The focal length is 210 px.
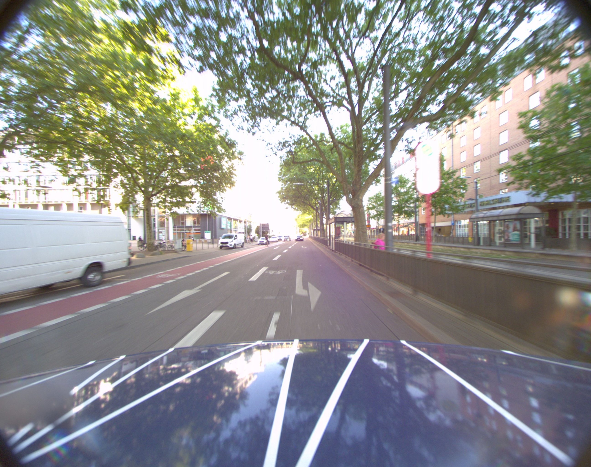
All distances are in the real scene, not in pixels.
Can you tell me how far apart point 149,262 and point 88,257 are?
8.07m

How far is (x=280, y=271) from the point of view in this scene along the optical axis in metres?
9.67

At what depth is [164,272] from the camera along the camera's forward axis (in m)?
10.8

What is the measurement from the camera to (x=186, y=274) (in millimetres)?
9689

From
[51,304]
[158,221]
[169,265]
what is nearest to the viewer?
[51,304]

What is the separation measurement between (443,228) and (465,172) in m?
14.3

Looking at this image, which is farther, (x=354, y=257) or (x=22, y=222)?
(x=354, y=257)

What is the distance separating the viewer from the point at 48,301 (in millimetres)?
6084

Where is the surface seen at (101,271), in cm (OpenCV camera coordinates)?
(-720, 129, 765)

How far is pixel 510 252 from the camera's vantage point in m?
13.7

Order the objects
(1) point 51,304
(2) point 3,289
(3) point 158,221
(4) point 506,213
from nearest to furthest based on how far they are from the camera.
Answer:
1. (2) point 3,289
2. (1) point 51,304
3. (4) point 506,213
4. (3) point 158,221

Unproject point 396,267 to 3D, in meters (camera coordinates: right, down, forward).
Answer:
(2.51, 0.79, 5.21)

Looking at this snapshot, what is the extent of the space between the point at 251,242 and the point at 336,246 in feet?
98.3

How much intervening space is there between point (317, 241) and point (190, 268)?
2557 centimetres

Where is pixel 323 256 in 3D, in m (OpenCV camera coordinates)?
(1.99, 1.51, 15.19)

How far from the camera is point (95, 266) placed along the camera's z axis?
749 centimetres

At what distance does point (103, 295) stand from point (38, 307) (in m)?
1.28

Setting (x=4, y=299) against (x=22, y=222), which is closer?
(x=4, y=299)

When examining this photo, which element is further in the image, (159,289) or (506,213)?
(506,213)

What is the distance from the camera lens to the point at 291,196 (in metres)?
30.5

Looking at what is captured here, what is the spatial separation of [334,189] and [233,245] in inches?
686

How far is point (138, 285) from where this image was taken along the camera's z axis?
25.4ft

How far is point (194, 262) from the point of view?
46.9 ft
